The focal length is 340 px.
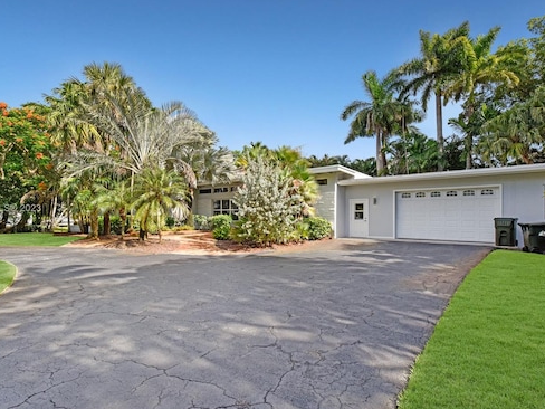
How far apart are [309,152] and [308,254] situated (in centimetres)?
585

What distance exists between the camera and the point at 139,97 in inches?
583

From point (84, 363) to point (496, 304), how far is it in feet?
16.8

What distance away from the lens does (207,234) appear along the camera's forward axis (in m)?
17.5

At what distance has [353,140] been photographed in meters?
29.4

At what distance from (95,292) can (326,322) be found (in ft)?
13.1

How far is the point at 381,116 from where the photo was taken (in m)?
26.9

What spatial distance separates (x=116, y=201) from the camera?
1261cm

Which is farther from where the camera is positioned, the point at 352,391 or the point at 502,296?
the point at 502,296

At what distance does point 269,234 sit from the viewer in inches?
480

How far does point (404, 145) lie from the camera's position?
87.9 ft

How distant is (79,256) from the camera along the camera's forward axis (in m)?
10.0

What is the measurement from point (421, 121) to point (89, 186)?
24.8 m

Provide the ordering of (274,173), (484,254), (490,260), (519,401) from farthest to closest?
(274,173) > (484,254) > (490,260) > (519,401)

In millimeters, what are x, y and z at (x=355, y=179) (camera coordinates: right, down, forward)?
(3849, -1164, 16055)

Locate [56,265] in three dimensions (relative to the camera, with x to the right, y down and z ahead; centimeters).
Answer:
(-553, 156, 836)

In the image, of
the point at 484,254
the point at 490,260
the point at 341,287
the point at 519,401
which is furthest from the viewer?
the point at 484,254

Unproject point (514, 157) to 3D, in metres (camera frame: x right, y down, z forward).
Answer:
(13.75, -2.70, 20.13)

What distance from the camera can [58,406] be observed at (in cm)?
235

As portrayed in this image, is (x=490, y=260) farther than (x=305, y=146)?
No

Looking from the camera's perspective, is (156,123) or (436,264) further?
(156,123)

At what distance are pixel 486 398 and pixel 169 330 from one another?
122 inches

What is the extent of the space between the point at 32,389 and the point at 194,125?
13.6 metres
